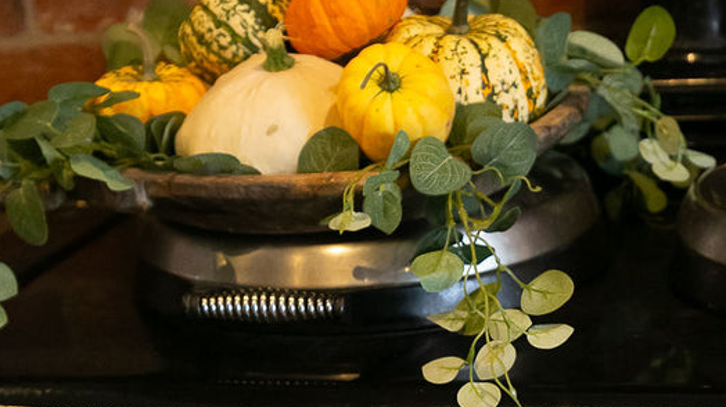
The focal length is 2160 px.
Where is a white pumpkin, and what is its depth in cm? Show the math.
Location: (263, 110)
Opposite edges: (176, 152), (340, 71)
Apparent size = sqrt((340 - 176)^2 + (152 - 71)^2) = 183 px
Actual size: about 14.1 cm
Depth = focal length * actual size / apparent size = 2160 * 14.1 / 183 = 166.4 cm
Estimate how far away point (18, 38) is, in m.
2.36
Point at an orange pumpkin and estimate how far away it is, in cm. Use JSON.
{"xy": [347, 8], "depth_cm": 171.6}
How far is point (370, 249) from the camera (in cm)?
166.2
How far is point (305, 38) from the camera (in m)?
1.74
